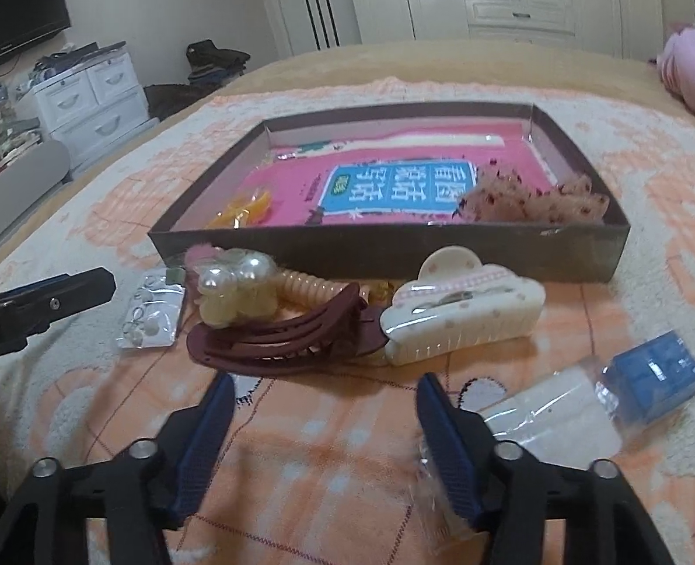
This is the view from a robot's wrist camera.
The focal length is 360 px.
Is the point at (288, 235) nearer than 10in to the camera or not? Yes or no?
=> Yes
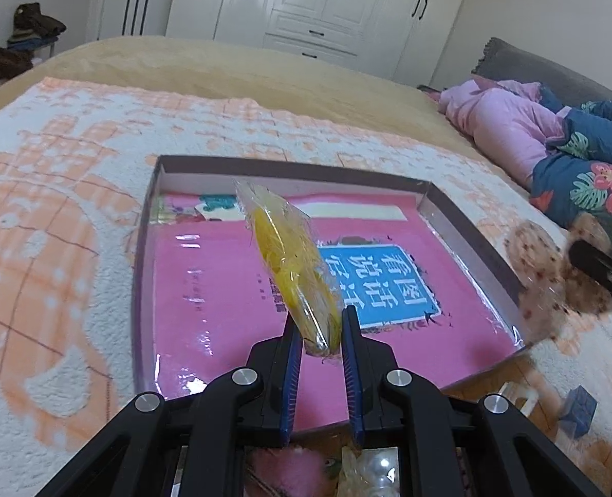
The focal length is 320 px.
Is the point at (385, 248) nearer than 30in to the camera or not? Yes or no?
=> Yes
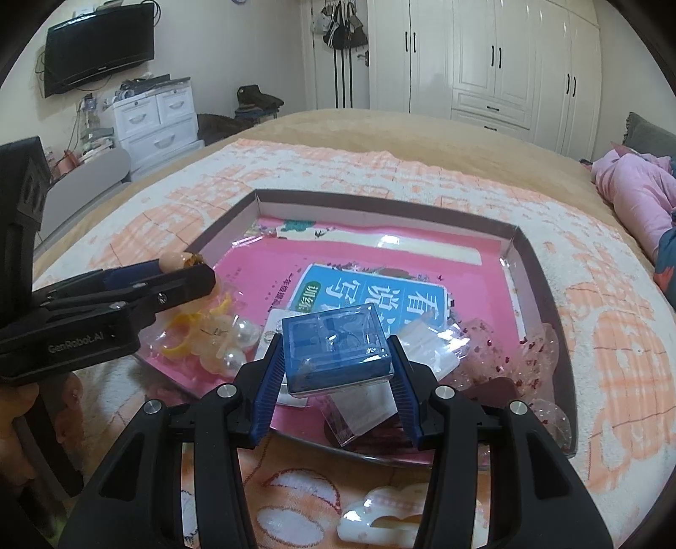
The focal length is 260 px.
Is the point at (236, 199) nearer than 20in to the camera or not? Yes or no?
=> Yes
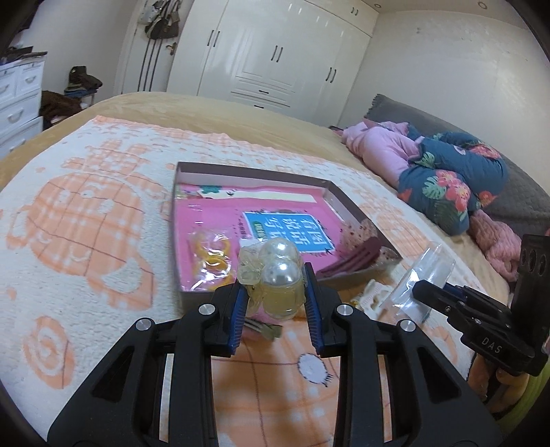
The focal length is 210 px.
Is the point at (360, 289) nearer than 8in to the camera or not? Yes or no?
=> No
